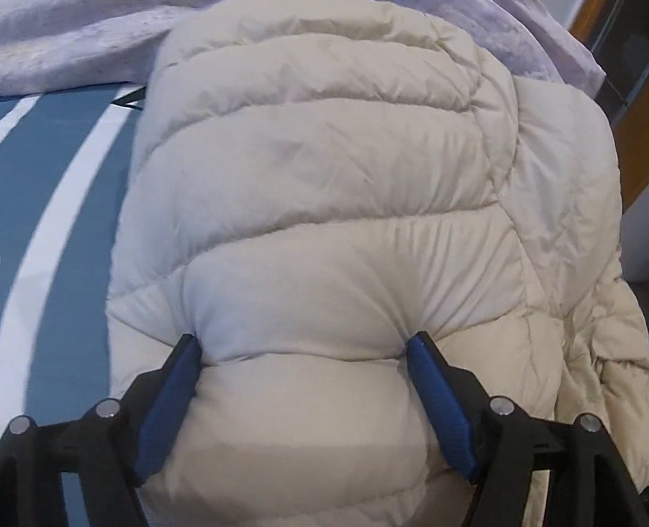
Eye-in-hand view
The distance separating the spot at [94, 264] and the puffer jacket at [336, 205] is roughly 15.6 cm.
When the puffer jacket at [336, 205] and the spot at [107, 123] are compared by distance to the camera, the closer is the puffer jacket at [336, 205].
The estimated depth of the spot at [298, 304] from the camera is 9.6 cm.
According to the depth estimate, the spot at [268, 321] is 9.5 cm from the camera.
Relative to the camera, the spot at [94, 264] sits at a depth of 16.9 cm.
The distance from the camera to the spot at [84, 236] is 17.7 cm.
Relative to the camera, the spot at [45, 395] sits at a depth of 11.7 cm.
